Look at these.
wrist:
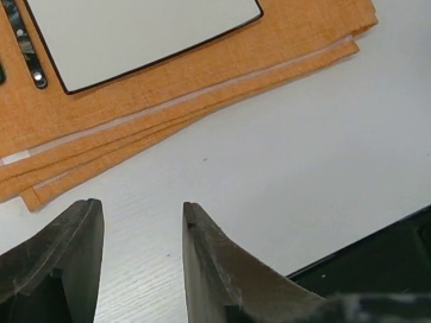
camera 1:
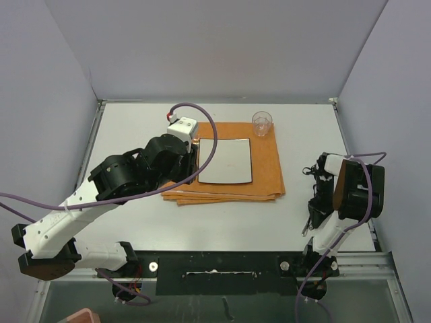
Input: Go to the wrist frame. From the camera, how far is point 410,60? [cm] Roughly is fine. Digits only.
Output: 54
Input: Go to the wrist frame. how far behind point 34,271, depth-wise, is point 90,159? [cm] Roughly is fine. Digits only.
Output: 37
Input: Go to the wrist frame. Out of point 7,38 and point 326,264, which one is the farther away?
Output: point 326,264
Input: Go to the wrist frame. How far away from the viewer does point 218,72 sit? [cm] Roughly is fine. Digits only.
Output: 48
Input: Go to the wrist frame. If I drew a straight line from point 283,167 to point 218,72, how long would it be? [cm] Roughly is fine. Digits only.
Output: 12
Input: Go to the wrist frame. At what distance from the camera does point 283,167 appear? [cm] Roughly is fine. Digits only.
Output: 50
